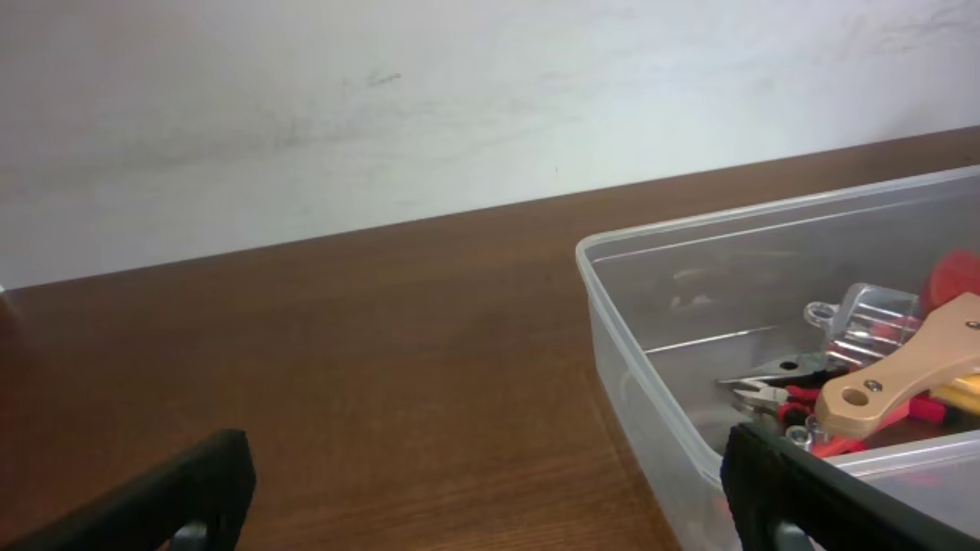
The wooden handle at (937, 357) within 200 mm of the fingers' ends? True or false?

False

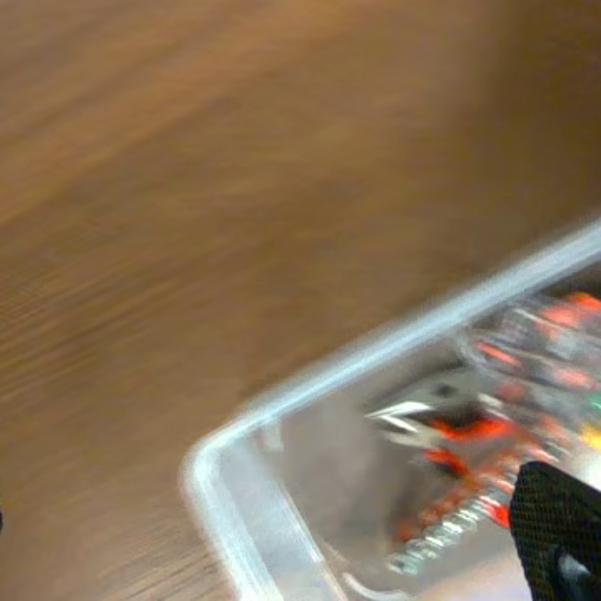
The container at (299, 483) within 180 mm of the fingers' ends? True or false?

False

